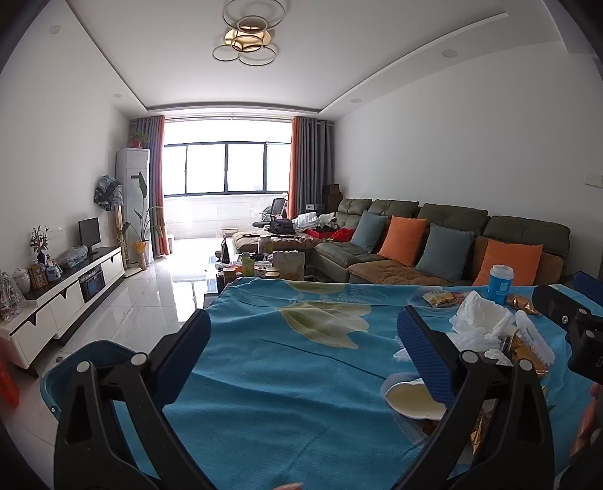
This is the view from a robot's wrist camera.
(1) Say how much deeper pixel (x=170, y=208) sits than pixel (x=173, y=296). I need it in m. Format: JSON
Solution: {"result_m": 2.25}
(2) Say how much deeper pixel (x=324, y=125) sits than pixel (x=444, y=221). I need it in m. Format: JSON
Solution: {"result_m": 2.12}
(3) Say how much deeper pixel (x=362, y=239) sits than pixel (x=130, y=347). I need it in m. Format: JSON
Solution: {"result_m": 1.21}
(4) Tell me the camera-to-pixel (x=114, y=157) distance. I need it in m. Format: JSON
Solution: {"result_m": 2.34}
